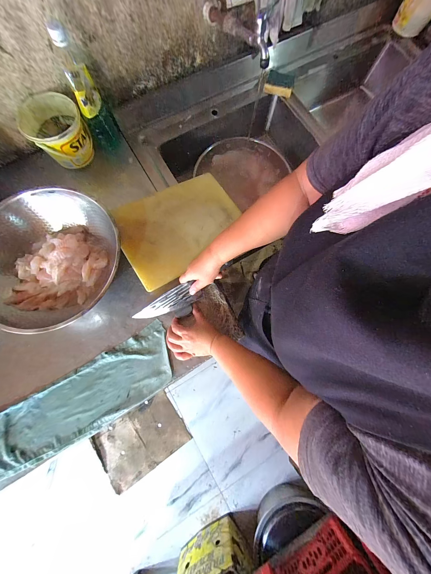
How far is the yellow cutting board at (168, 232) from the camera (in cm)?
59.1
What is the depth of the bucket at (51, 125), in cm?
59.0
